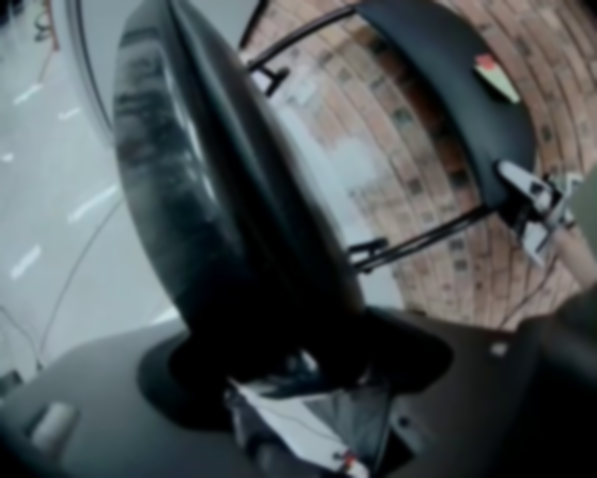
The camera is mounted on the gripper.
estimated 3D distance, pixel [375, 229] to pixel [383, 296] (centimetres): 31.2
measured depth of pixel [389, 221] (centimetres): 43.8
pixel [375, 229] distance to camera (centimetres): 48.8
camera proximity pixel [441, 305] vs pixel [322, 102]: pixel [322, 102]
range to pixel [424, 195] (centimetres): 33.2
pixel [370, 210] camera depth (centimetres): 46.3
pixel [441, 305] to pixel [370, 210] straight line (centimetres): 42.4
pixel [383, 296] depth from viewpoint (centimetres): 61.2
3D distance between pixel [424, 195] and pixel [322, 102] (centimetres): 36.5
